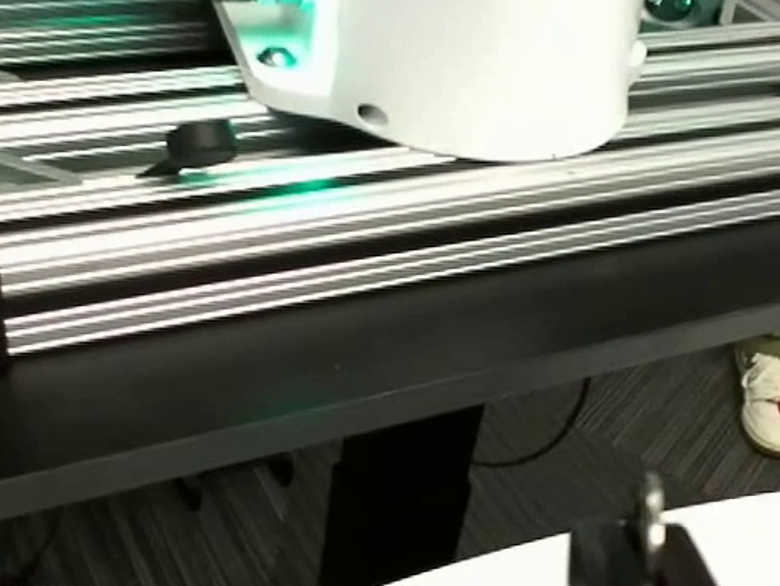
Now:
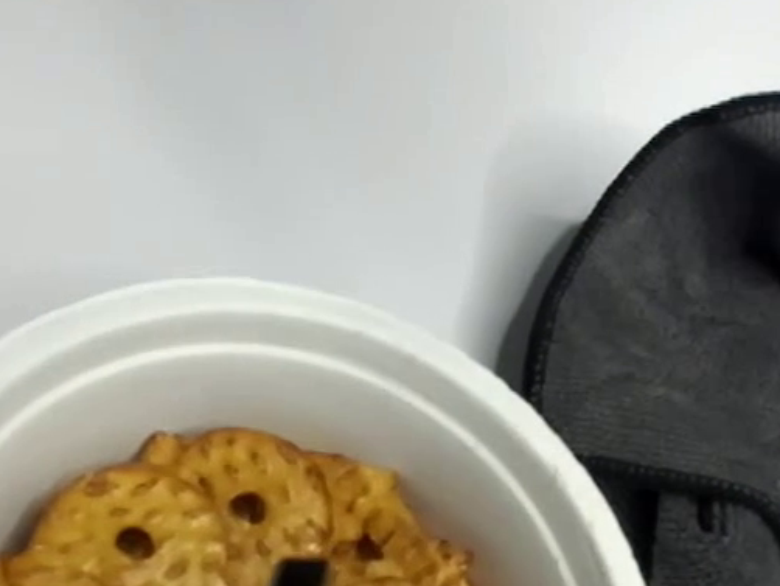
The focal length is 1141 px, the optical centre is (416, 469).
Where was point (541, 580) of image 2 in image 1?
out of view
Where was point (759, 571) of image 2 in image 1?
out of view
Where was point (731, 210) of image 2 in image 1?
out of view
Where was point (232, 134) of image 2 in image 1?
out of view
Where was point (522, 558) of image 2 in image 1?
out of view
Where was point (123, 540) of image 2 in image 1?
out of view
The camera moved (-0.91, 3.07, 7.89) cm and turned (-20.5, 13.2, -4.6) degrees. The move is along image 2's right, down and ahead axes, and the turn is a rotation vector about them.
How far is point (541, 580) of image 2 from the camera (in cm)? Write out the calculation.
Same point in image 1: out of view, so can't triangulate
Estimated depth ~ 24.5 cm
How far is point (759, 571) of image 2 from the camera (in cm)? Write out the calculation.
Same point in image 1: out of view, so can't triangulate
Estimated depth ~ 28.9 cm
